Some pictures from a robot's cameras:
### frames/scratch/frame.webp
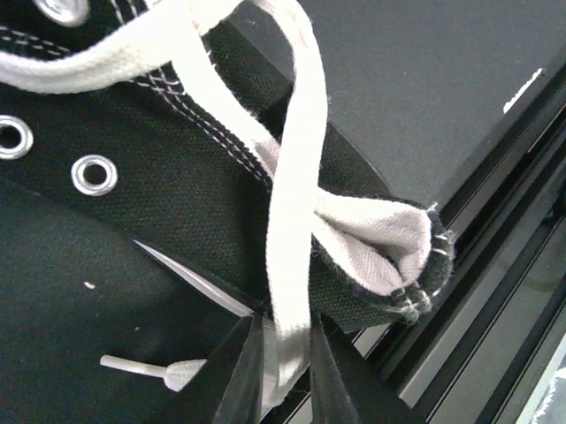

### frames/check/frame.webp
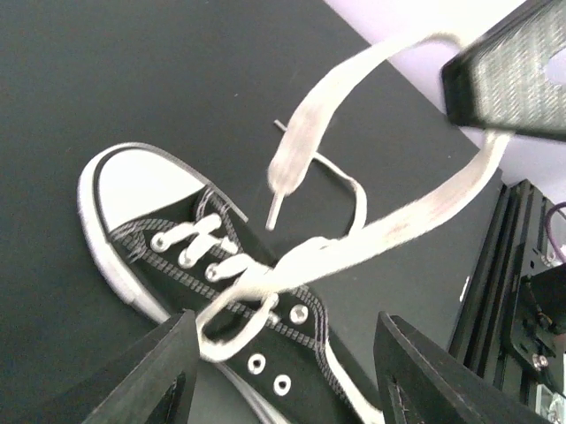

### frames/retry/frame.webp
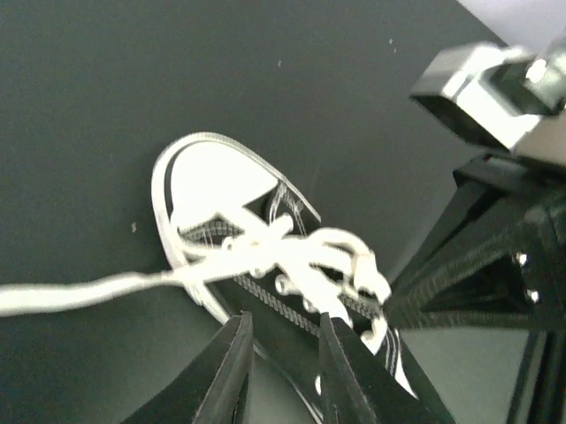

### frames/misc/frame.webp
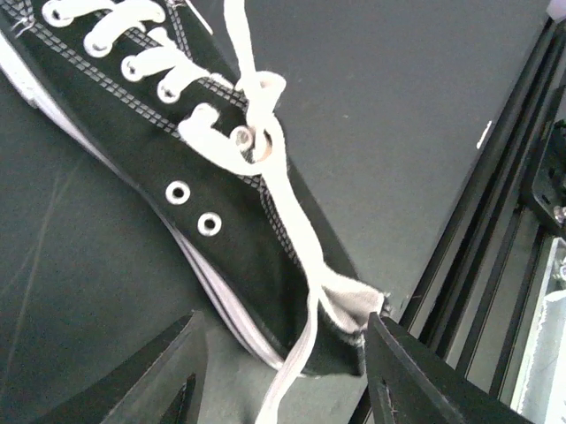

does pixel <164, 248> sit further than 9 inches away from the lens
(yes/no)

No.

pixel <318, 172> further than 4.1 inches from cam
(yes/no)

Yes.

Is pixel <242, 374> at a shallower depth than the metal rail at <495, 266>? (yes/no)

Yes.

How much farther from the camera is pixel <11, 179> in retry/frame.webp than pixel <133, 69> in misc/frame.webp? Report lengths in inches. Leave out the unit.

2.1

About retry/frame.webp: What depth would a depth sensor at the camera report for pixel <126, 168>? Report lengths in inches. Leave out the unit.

8.5

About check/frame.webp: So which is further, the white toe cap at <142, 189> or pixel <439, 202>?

white toe cap at <142, 189>

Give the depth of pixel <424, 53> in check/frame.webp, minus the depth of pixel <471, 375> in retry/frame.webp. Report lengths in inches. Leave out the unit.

14.5

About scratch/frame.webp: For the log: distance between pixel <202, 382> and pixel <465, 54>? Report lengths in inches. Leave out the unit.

7.2

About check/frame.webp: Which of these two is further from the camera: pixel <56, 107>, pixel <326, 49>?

pixel <326, 49>

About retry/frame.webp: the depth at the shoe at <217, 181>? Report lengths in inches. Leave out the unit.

7.6

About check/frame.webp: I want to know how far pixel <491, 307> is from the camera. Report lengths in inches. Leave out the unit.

14.3

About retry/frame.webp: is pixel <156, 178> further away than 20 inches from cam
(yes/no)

No.

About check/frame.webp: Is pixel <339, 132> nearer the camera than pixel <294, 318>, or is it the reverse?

pixel <294, 318>

